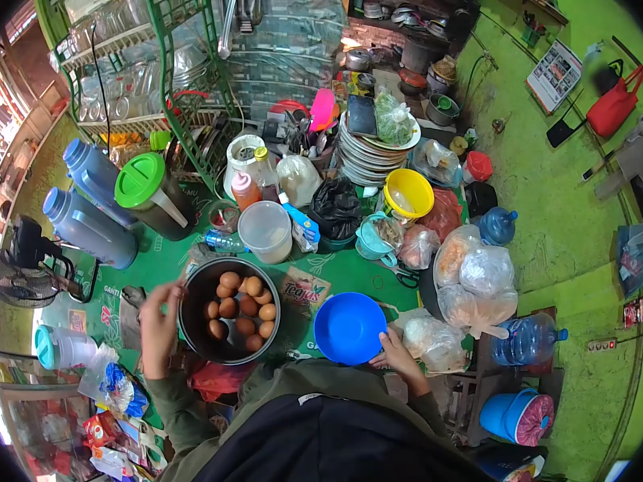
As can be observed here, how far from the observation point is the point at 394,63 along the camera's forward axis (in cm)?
220.7

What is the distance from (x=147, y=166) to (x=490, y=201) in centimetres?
185.1

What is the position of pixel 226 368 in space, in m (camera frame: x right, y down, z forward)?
(-0.344, 0.466, 0.767)

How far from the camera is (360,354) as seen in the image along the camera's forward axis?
0.54m

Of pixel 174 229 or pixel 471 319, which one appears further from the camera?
pixel 174 229

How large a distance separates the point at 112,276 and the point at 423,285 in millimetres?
987

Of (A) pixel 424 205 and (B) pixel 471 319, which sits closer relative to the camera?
(B) pixel 471 319

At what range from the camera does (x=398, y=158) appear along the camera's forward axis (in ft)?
2.07

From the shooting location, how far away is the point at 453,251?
51.5 centimetres

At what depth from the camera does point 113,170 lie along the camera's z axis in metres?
0.51

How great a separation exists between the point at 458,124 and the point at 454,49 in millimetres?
906

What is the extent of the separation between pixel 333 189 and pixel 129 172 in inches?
20.49

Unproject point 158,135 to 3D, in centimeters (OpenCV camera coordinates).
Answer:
(-52.2, -33.5, 61.3)

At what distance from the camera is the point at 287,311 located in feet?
2.08

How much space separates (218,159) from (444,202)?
708mm

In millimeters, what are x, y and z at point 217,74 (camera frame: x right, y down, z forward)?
(-288, -457, 524)

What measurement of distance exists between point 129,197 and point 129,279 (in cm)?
34.5

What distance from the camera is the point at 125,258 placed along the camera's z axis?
0.58m

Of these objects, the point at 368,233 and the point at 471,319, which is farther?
the point at 368,233

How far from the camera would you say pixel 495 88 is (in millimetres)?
1387

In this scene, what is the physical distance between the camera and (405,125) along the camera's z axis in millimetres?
566
